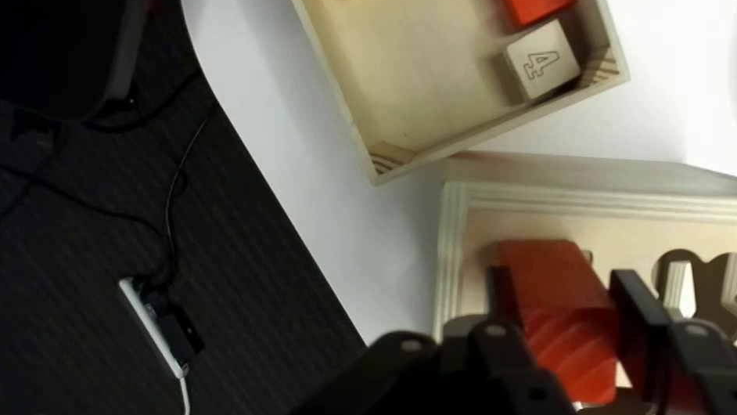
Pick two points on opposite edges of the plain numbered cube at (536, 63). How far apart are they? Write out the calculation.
Real size: about 3.1 cm
Edge pixels: (514, 74), (571, 47)
Size in pixels = sqrt((571 - 514)^2 + (74 - 47)^2) = 63 px
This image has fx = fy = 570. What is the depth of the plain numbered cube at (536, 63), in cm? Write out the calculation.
Distance from the camera = focal length * real size / size in pixels = 570 * 3.1 / 63 = 28.0 cm
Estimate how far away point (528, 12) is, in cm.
28.8
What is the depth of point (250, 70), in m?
0.32
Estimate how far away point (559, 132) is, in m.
0.33
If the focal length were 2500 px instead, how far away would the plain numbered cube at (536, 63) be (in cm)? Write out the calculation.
Distance from the camera = focal length * real size / size in pixels = 2500 * 3.1 / 63 = 123.0 cm
